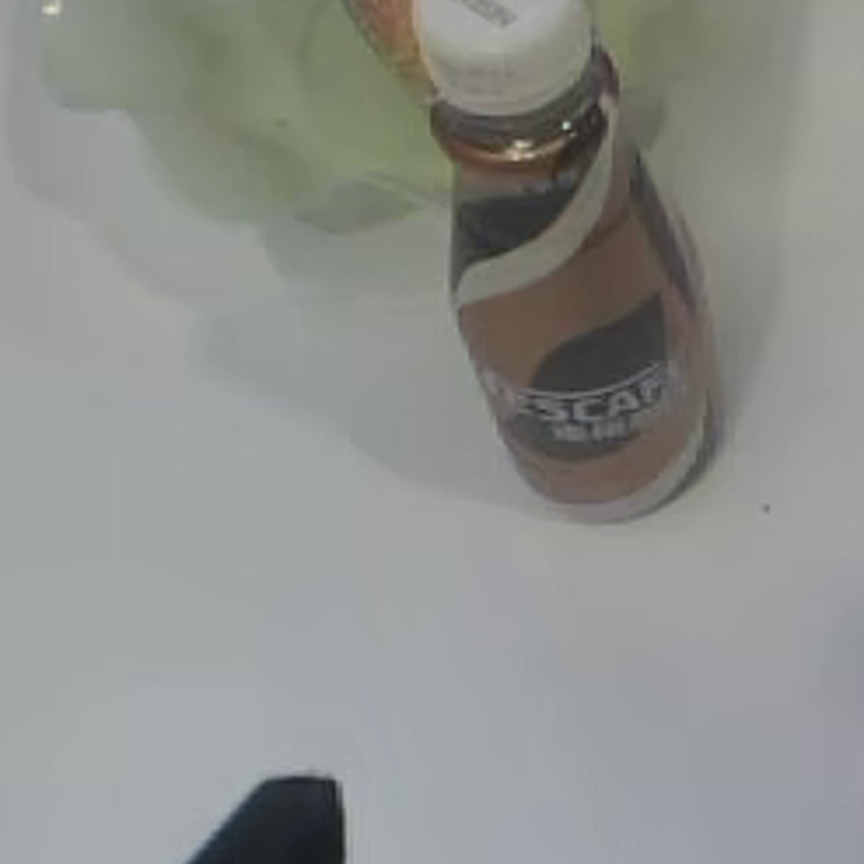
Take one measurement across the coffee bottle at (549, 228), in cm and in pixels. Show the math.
Real size ~ 4.6 cm
Edge pixels: (452, 261), (658, 192)
Size in pixels = sqrt((658 - 452)**2 + (261 - 192)**2) = 217 px
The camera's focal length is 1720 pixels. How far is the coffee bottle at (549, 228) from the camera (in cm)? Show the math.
Distance from the camera = focal length * real size / size in pixels = 1720 * 4.6 / 217 = 36.5 cm
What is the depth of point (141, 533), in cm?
46.5
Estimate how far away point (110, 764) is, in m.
0.433
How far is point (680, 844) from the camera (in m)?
0.400
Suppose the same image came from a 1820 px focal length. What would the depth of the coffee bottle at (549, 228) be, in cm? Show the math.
Distance from the camera = focal length * real size / size in pixels = 1820 * 4.6 / 217 = 38.6 cm
